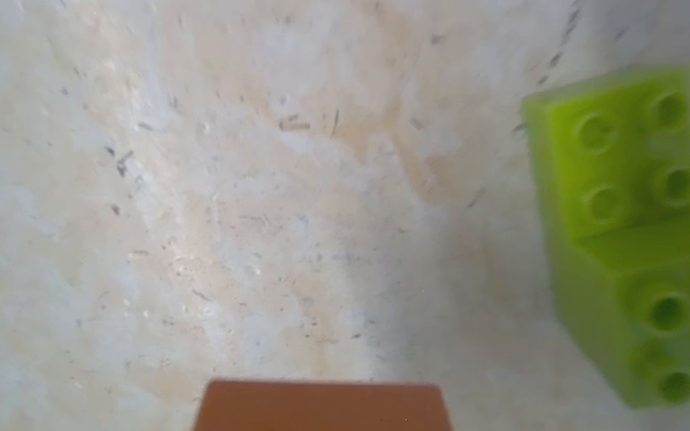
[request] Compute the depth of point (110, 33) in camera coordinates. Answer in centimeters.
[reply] 12.7 cm
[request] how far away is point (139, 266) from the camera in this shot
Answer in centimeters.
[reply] 14.6 cm
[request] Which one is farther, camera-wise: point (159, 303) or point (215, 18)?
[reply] point (159, 303)
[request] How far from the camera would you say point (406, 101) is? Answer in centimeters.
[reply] 12.9 cm
